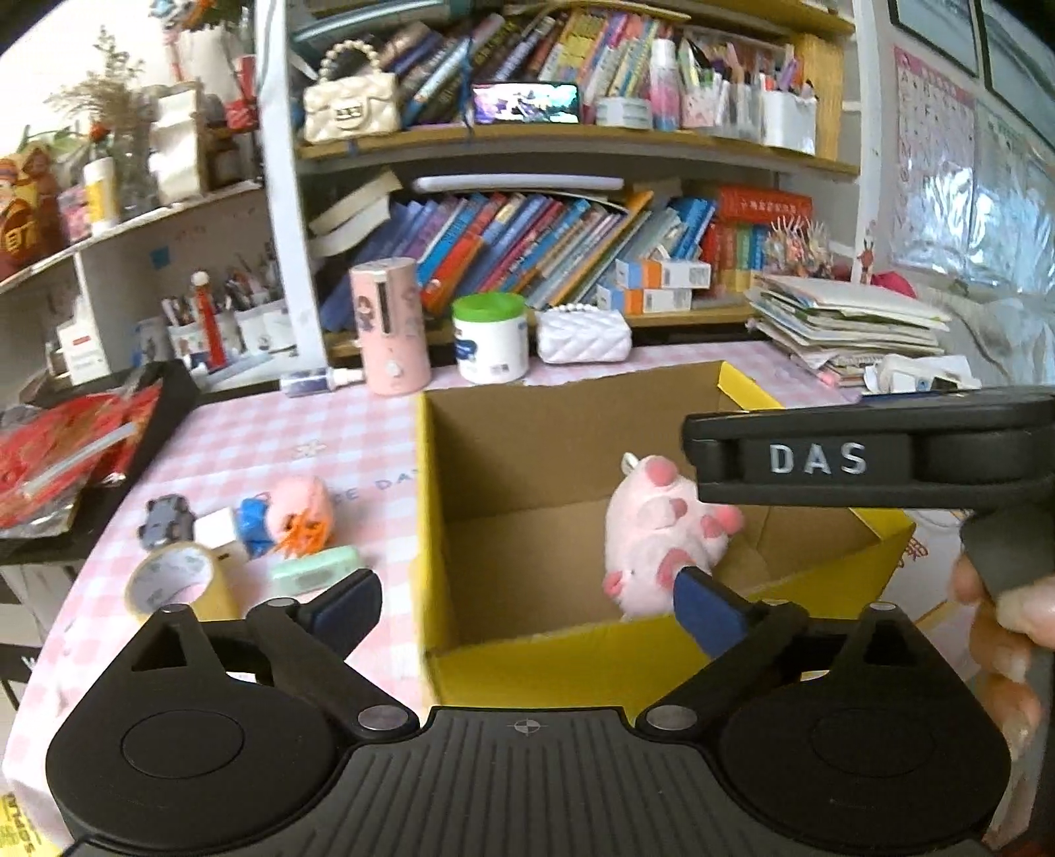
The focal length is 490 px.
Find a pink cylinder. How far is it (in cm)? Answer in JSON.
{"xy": [393, 337], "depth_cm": 57.5}
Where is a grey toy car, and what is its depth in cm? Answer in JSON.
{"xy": [165, 521], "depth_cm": 34.3}
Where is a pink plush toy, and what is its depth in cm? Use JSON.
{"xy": [660, 534], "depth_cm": 28.6}
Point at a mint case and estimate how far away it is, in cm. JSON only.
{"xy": [317, 571], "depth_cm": 33.2}
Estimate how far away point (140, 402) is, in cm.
50.7
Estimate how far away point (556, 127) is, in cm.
57.2
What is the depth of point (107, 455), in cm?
43.2
